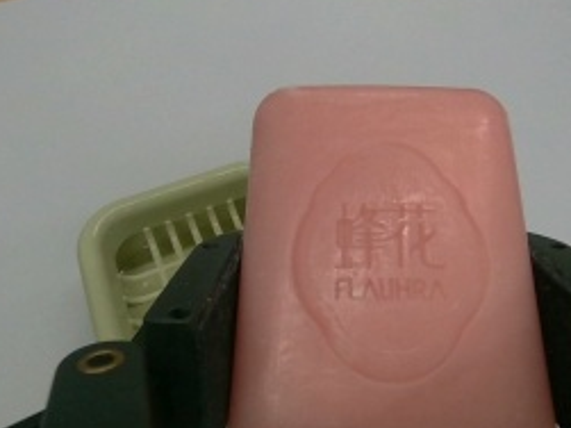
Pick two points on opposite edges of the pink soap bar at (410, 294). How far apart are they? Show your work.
Actual size ≈ 4.4 cm
Endpoints: (242, 294), (533, 294)
Size in pixels = 533 - 242 = 291 px
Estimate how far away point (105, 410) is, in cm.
5.5
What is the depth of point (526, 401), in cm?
6.9
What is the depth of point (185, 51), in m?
0.28
